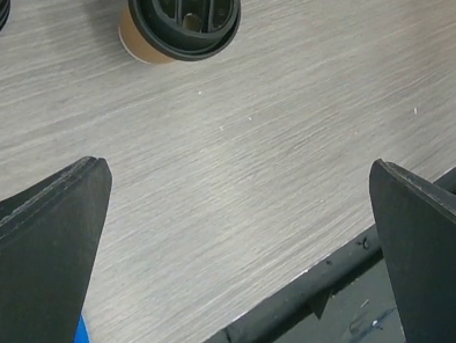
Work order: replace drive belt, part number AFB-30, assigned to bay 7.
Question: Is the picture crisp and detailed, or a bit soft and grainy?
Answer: A bit soft and grainy.

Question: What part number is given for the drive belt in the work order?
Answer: AFB-30

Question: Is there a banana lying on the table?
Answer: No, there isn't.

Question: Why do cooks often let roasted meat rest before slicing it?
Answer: Resting helps the meat keep more of its juices when it is cut.

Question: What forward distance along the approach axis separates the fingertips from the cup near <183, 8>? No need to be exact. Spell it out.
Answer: Seven inches

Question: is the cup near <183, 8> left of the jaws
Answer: Yes

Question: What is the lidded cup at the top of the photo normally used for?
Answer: It is normally used for holding a hot drink such as coffee.

